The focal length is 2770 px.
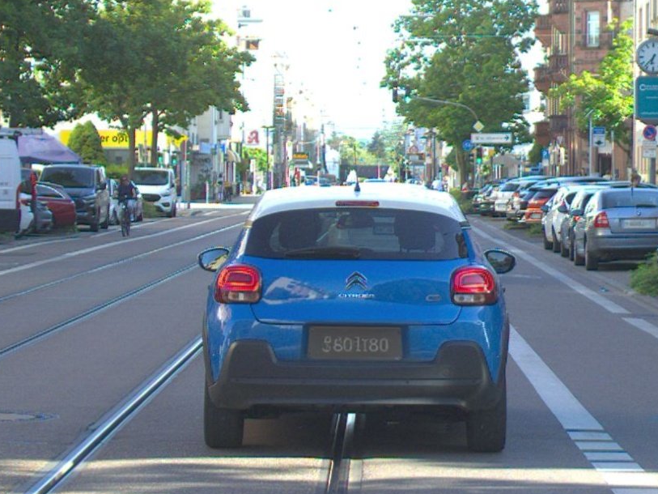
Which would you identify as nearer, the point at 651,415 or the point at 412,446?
the point at 412,446

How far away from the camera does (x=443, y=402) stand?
575 inches

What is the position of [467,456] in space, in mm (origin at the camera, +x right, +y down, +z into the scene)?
(779, 1168, 15584)

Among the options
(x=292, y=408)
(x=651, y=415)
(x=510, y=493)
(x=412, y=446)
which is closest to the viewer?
(x=510, y=493)

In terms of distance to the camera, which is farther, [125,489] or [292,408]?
[292,408]

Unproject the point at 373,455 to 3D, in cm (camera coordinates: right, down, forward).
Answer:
(25, 115, 1545)

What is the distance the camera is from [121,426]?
56.2 feet

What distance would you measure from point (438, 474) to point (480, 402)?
52 centimetres

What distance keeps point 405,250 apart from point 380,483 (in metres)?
1.41

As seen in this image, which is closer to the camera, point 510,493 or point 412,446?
point 510,493

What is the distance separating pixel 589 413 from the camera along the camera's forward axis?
18.6m

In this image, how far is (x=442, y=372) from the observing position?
48.0ft

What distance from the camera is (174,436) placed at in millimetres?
16608

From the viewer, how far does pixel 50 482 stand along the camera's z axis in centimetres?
1409

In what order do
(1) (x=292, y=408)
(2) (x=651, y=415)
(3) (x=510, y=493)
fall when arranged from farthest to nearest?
(2) (x=651, y=415) > (1) (x=292, y=408) > (3) (x=510, y=493)

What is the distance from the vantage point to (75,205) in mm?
77503

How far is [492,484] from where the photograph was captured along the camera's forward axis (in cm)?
1384

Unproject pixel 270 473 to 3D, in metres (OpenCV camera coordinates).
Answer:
(-0.30, 1.18, 14.58)

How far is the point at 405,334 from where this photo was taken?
14.7 meters

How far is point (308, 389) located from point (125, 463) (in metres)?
1.22

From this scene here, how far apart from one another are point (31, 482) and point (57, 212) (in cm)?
5532

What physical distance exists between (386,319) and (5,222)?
49436 millimetres

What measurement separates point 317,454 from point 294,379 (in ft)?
2.77
